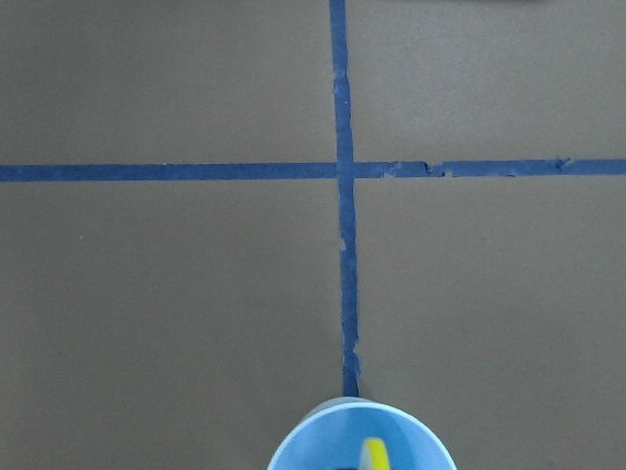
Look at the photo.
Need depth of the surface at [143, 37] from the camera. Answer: It's about 30.8 centimetres away.
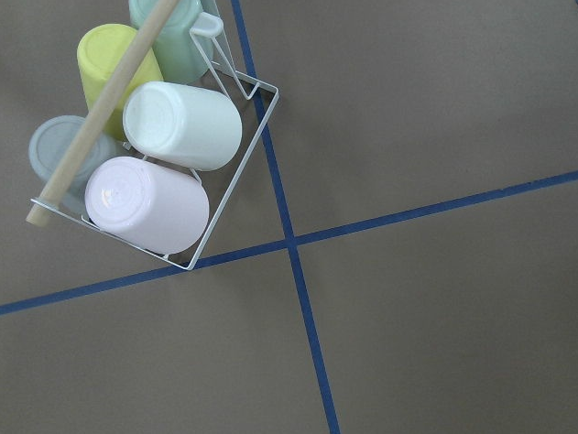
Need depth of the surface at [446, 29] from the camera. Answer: It's about 50.2 centimetres away.
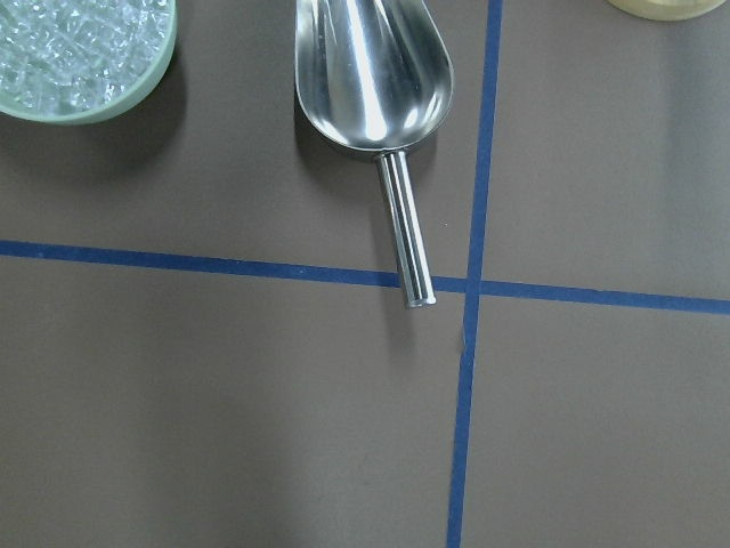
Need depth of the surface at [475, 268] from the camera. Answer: It's about 36.4 centimetres away.
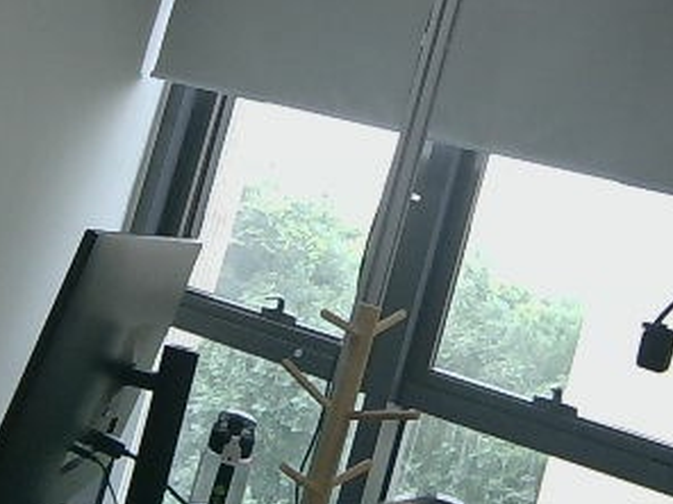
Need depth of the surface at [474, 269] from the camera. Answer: It's about 298.4 centimetres away.
